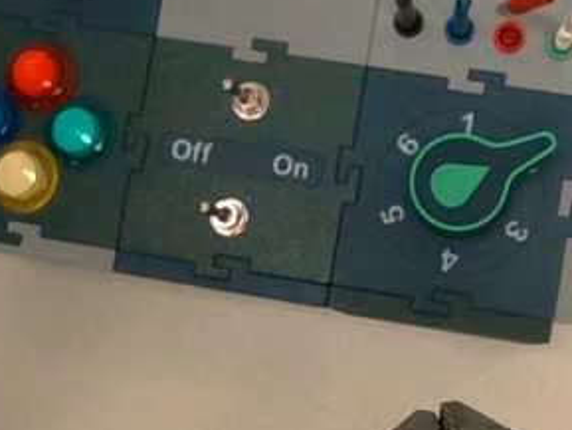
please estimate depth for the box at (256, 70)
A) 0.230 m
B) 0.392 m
B
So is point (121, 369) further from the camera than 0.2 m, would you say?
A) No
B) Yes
B
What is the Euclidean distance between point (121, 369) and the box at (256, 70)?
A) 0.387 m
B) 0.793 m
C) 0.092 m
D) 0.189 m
D
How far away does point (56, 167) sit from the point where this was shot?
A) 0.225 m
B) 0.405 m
B
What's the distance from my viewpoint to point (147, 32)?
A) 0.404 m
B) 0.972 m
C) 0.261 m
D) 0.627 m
A
